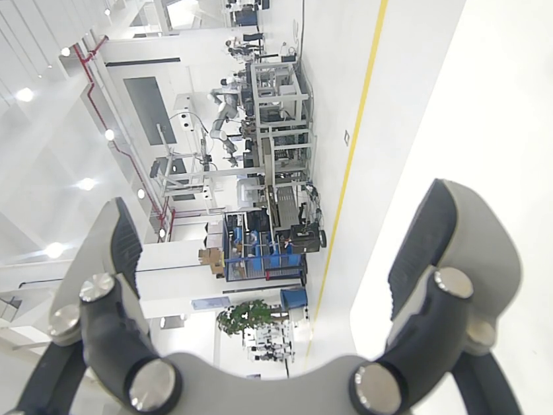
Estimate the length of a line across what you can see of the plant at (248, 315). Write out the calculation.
Physical span: about 111.1 cm
Edges: (218, 325), (270, 308)
Span in pixels = sqrt((270 - 218)^2 + (325 - 308)^2) = 55 px
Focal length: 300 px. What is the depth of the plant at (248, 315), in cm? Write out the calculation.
Distance = focal length * physical span / span in pixels = 300 * 111.1 / 55 = 606.0 cm
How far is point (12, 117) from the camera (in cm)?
469.0
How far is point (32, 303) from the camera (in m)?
4.926
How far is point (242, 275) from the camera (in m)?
5.511
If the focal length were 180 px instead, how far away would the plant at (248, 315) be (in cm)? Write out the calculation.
Distance = focal length * physical span / span in pixels = 180 * 111.1 / 55 = 363.6 cm
